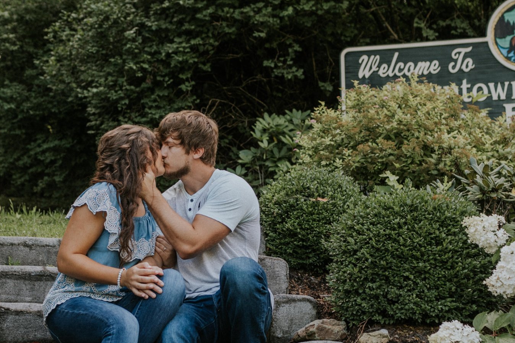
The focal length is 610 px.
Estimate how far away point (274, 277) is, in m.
3.607
